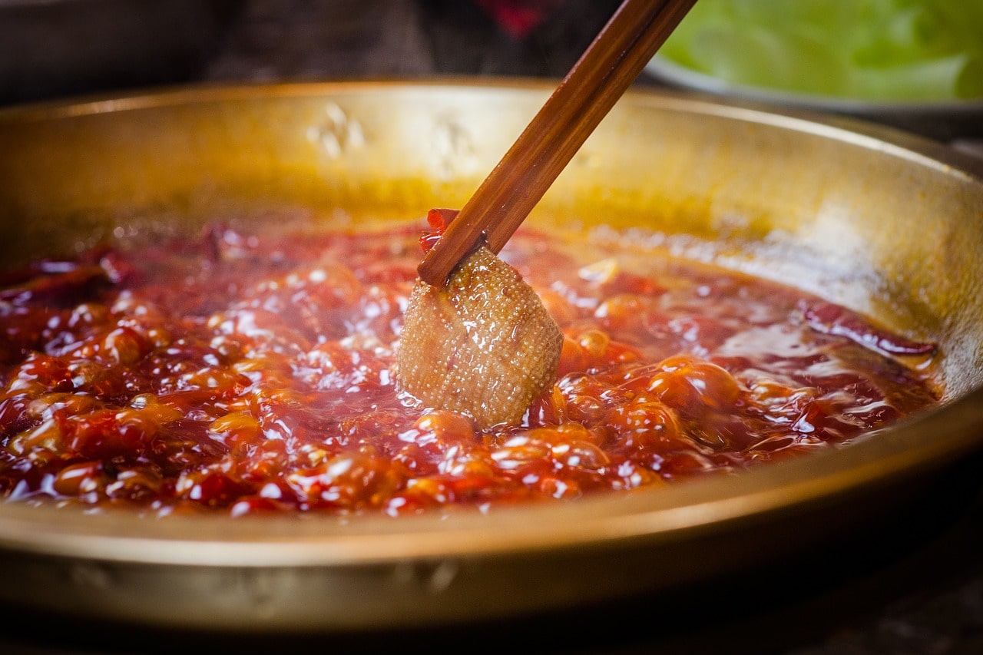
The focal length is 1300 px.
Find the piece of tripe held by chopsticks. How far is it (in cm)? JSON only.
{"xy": [478, 342], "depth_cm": 32.9}
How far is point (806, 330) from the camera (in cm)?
40.2
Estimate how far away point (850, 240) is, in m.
0.430
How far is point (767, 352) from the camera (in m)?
0.385
